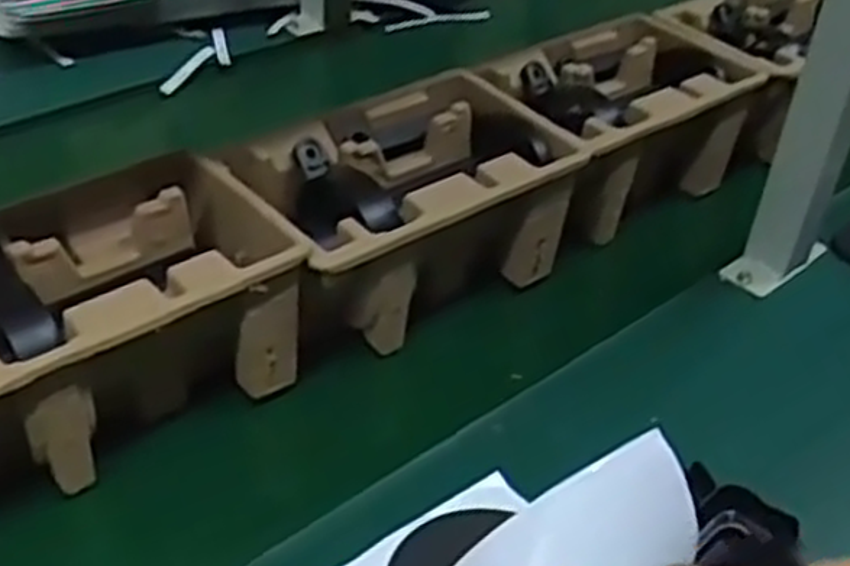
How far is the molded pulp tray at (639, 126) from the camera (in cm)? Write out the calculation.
Endpoints: (477, 71), (767, 79)
True size ≈ 23.2 cm
Size in pixels = √((767 − 477)² + (79 − 71)²) = 290 px
Focal length ≈ 1050 px
Depth = focal length × true size ÷ size in pixels = 1050 × 23.2 ÷ 290 = 84.0 cm
